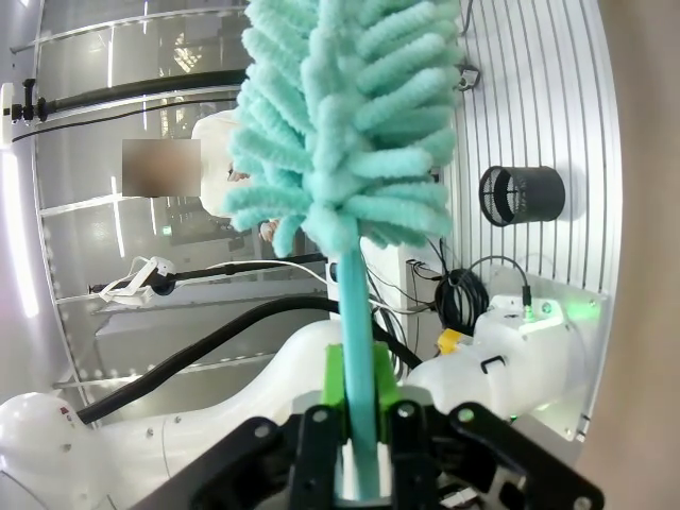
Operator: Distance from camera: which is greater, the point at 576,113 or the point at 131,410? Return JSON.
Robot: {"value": "point at 131,410"}
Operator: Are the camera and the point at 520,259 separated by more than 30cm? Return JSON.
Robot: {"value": true}
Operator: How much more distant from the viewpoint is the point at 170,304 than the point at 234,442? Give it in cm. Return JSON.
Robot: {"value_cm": 230.2}
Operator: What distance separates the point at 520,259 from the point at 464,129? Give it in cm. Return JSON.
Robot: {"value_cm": 26.0}
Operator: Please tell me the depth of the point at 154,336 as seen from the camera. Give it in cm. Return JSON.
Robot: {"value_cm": 236.5}
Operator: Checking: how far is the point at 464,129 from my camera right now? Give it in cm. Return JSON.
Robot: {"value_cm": 64.6}
